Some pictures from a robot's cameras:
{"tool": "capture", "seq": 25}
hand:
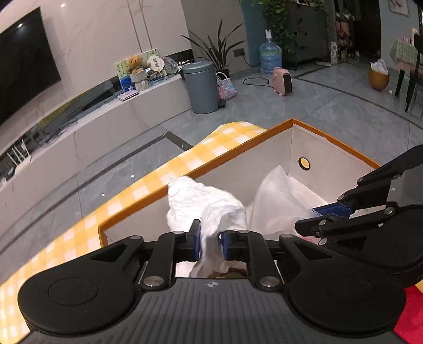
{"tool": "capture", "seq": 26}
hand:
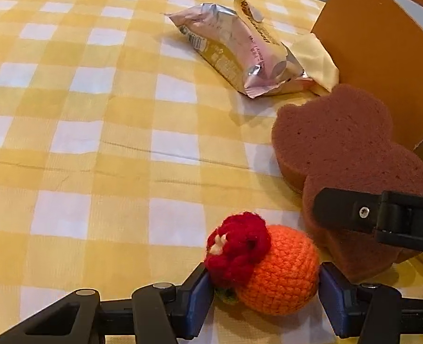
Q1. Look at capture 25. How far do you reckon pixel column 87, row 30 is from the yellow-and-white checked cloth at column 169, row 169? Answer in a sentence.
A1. The distance is about 1.434 metres.

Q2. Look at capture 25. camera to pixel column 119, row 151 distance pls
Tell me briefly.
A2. Somewhere near 1.287 metres.

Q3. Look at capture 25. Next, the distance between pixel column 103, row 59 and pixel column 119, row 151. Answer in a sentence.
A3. The distance is about 0.733 metres.

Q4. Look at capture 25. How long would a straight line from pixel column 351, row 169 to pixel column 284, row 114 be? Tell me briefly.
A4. 1.169 metres

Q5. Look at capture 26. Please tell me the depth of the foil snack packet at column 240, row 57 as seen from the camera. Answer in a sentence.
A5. The camera is 0.250 metres from the foil snack packet at column 240, row 57.

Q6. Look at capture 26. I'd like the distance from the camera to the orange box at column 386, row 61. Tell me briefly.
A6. 0.224 metres, roughly.

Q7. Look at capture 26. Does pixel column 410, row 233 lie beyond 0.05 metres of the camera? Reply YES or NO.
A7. YES

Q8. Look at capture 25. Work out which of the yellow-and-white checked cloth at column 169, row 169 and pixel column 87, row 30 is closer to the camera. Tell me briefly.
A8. Should be the yellow-and-white checked cloth at column 169, row 169.

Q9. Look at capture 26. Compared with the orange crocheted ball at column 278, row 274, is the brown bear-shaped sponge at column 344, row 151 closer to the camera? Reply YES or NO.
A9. NO

